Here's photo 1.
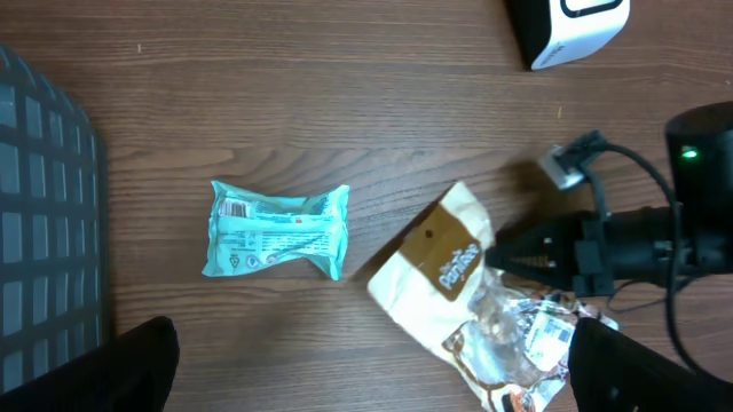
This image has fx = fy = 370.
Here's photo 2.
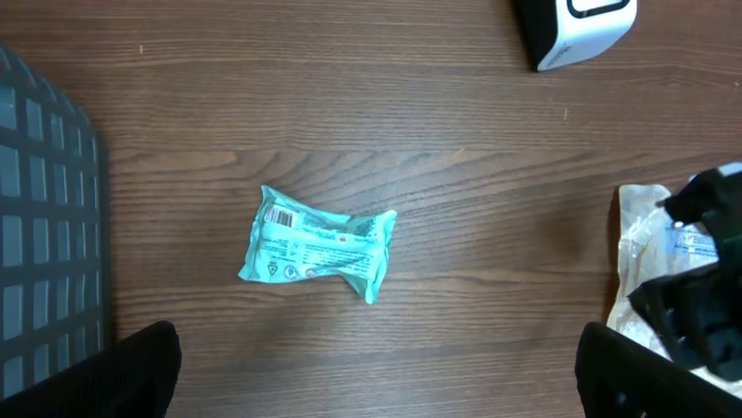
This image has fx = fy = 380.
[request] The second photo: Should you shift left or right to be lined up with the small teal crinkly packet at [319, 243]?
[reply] I'm going with left.
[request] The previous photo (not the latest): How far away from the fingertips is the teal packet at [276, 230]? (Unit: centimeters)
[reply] 24 centimetres, roughly.
